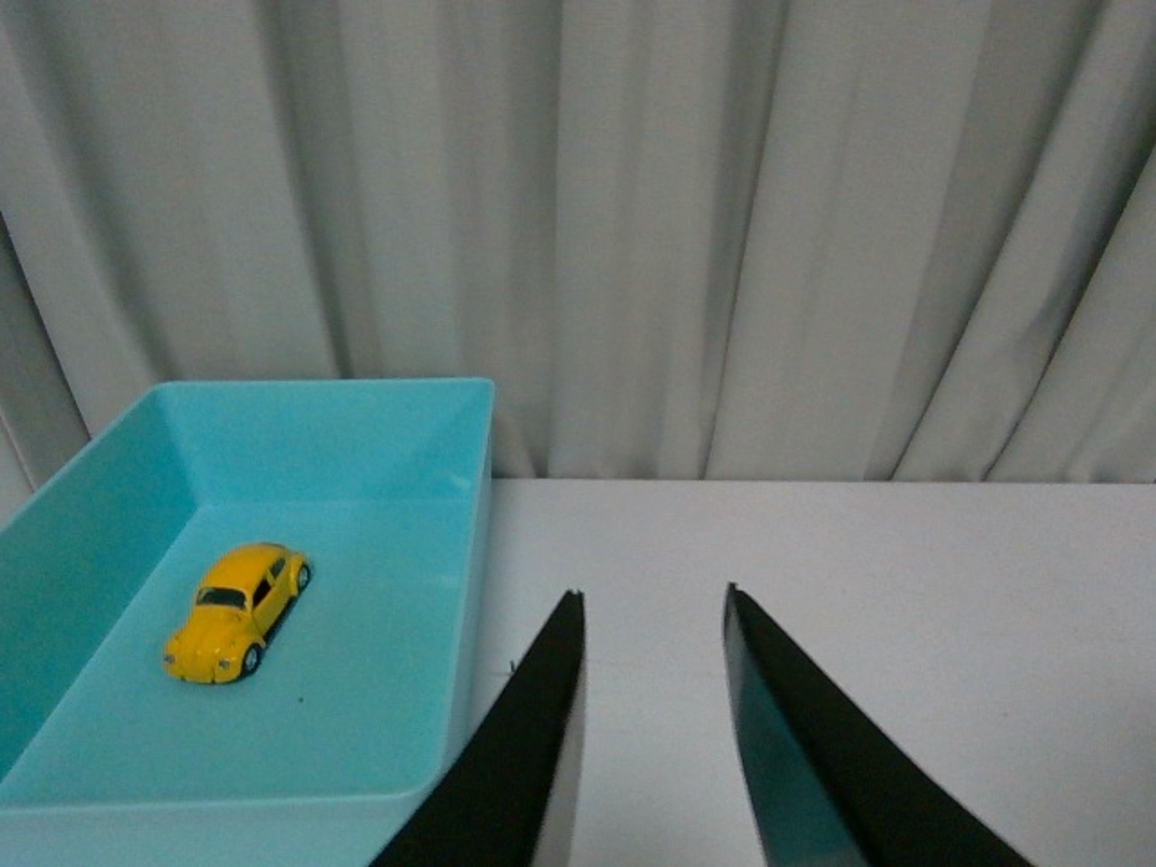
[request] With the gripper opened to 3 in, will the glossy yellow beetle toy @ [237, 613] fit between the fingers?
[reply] Yes
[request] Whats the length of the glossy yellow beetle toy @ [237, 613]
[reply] Approx. 3.5 in
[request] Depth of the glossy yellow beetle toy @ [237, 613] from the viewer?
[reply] Approx. 16.0 in
